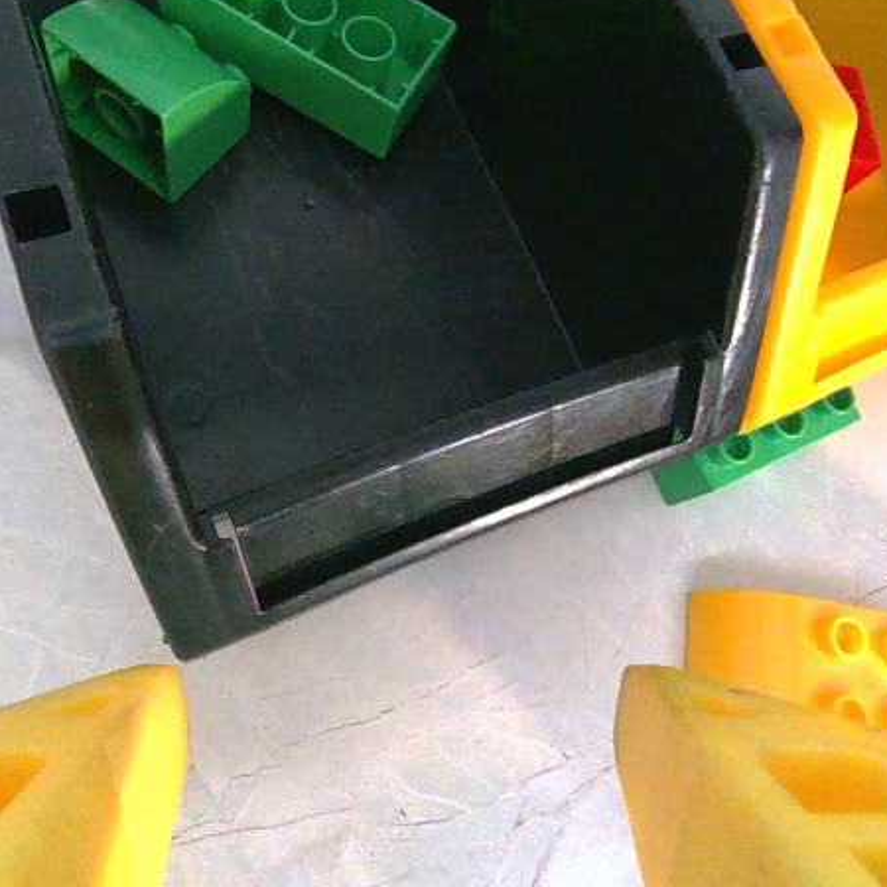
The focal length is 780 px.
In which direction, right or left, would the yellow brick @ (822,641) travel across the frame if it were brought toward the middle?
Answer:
Left
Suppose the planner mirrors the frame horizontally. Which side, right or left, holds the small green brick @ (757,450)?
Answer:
Left
